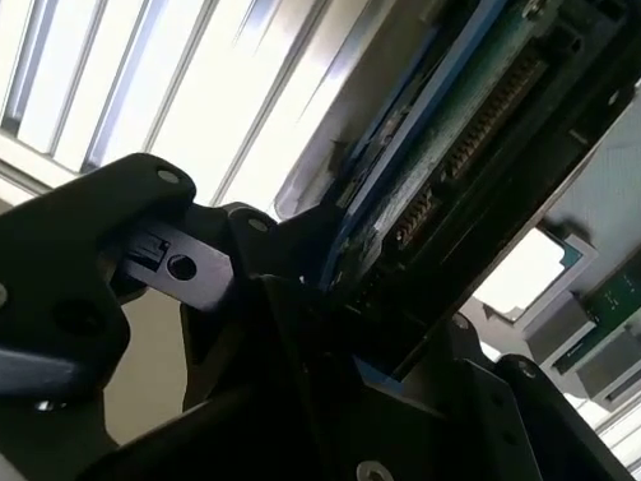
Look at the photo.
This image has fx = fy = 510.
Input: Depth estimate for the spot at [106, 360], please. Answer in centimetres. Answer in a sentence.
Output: The depth is 7.0 centimetres.
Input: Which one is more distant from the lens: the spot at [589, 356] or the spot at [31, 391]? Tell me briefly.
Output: Looks like the spot at [589, 356].
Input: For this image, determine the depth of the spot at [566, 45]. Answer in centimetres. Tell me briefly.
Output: Roughly 8.9 centimetres from the viewpoint.
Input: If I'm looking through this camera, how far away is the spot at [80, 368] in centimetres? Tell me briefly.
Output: About 6.7 centimetres from the camera.
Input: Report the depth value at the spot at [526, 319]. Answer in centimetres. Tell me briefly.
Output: 24.3 centimetres from the camera.
